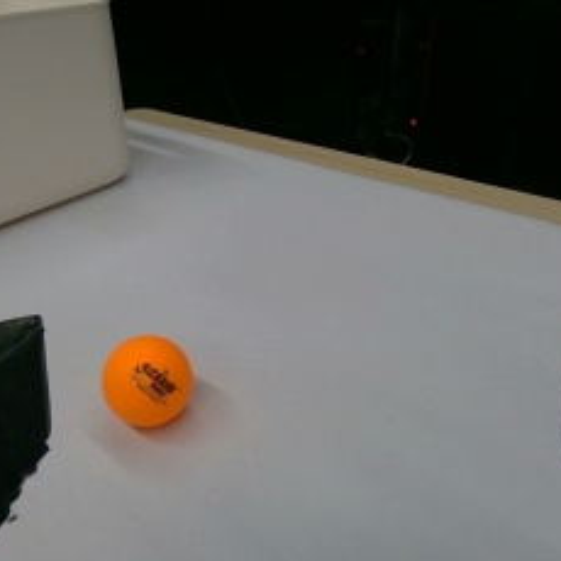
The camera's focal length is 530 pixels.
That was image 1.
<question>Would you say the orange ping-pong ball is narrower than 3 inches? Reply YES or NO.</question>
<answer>YES</answer>
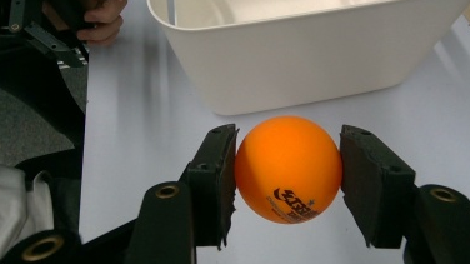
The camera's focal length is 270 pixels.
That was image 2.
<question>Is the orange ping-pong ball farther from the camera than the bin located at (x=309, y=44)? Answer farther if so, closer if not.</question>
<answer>closer</answer>
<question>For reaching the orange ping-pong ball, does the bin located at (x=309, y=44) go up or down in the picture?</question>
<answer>down</answer>
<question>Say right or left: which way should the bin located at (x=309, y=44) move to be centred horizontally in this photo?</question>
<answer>left</answer>
